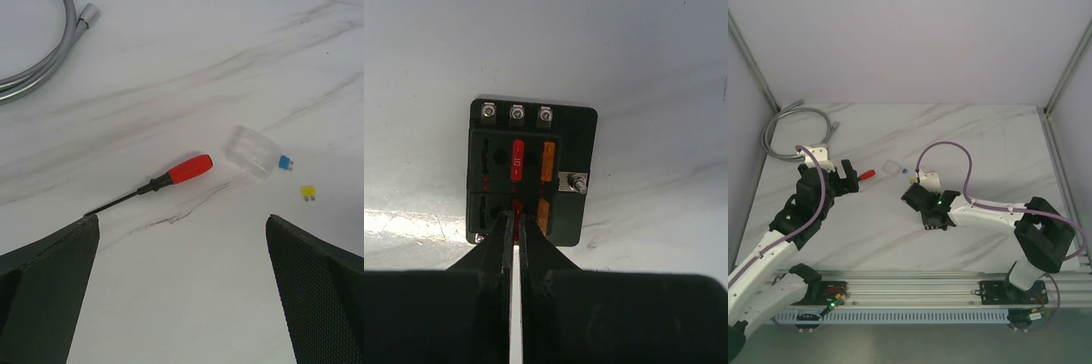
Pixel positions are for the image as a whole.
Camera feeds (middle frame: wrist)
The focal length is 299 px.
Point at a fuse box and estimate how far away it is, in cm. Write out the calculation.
Pixel: (575, 135)
Edges: (467, 169), (589, 177)
Size in pixels = sqrt((589 - 467)^2 + (177 - 169)^2) = 122 px
Physical size: about 7.2 cm
Distance = focal length * physical size / size in pixels = 299 * 7.2 / 122 = 17.6 cm
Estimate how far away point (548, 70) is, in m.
0.161
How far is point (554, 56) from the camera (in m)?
0.159
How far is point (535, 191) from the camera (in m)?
0.163
